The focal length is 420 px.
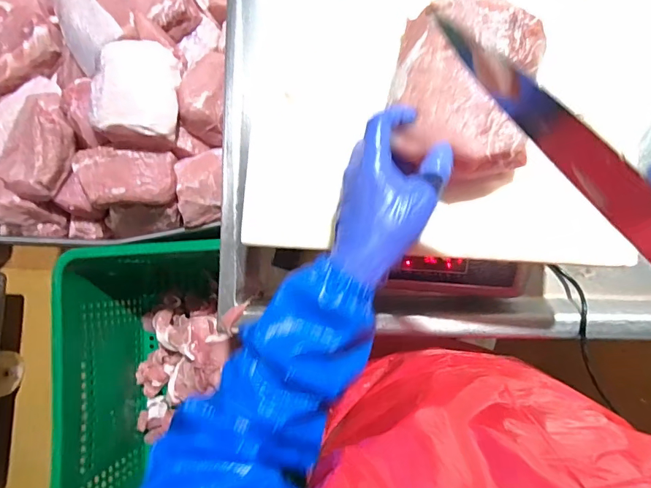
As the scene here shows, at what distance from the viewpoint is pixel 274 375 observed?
32.3cm

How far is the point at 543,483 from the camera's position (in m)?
0.207

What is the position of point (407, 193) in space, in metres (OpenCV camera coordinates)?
(0.065, -0.040, 0.333)

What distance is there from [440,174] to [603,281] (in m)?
0.323

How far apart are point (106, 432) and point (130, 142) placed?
0.512 metres

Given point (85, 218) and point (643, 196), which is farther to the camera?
point (85, 218)

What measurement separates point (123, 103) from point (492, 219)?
1.762 feet

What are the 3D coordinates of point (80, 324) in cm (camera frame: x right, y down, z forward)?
(-40.9, 13.5, 70.4)

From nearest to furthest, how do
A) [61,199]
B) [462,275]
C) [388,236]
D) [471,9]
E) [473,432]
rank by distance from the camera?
1. [473,432]
2. [388,236]
3. [471,9]
4. [462,275]
5. [61,199]

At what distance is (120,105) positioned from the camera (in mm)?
620

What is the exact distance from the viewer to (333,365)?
0.333 metres

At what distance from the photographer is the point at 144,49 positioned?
636 mm

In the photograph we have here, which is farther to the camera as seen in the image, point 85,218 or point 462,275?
point 85,218

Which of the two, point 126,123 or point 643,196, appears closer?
point 643,196

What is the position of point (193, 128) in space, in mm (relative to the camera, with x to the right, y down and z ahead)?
(-212, -186, 676)

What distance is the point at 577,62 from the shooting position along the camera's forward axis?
56.1 centimetres

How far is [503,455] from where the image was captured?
0.230m

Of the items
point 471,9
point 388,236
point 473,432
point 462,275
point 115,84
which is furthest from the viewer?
point 115,84

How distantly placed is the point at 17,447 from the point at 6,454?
0.163 feet

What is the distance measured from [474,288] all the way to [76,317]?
0.623 meters

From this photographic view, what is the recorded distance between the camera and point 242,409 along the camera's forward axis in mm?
322

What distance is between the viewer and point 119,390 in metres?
0.802

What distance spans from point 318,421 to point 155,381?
0.640 metres
